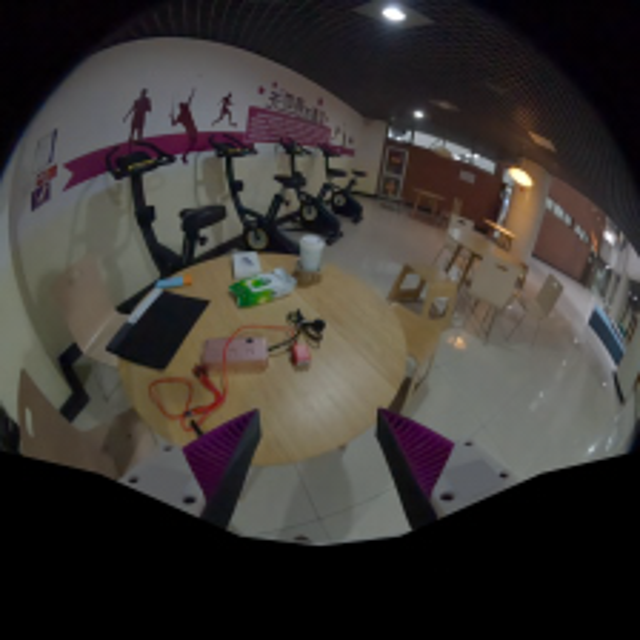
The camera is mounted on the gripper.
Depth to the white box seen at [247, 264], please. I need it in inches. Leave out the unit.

37.1

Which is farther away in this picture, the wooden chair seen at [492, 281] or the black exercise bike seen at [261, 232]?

black exercise bike

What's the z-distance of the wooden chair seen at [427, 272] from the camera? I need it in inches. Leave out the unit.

77.7

